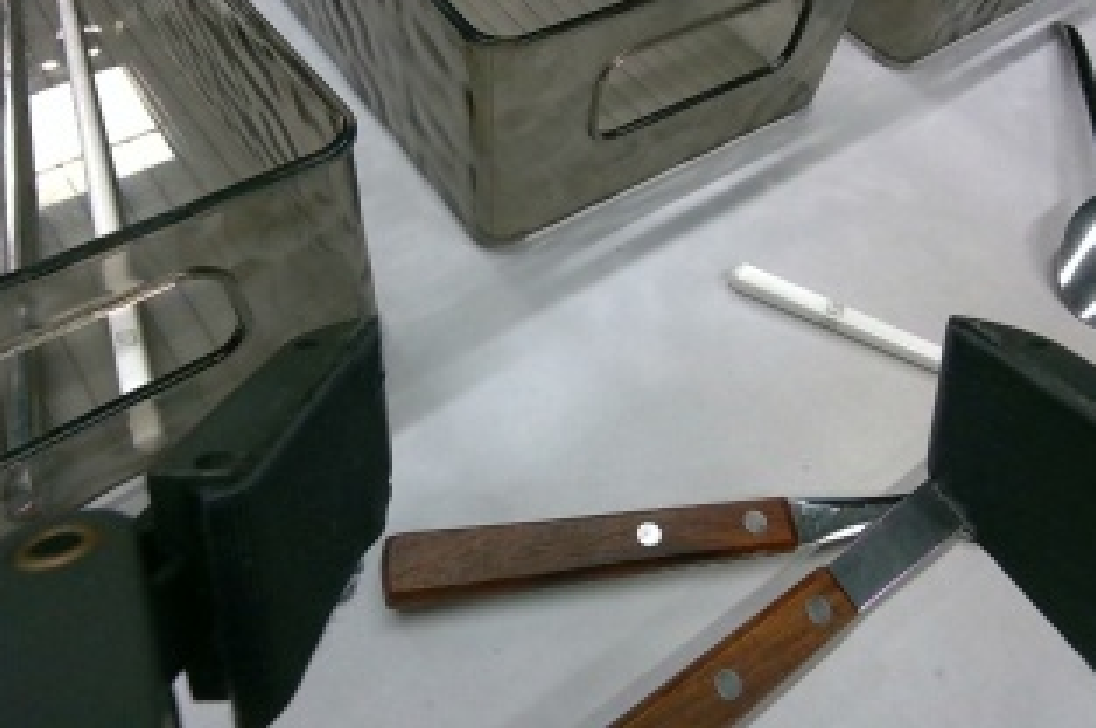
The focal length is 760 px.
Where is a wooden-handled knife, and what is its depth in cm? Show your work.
Location: (460, 561)
Edge pixels: (381, 573), (879, 517)
Apparent size = √((879 − 381)² + (573 − 517)²) = 501 px
Actual size ≈ 12.2 cm
Distance from the camera = focal length × actual size ÷ apparent size = 760 × 12.2 ÷ 501 = 18.5 cm
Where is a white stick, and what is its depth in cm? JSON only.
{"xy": [754, 281], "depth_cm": 23.7}
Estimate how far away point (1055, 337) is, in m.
0.24
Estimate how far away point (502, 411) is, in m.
0.20
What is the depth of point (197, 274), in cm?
14.7
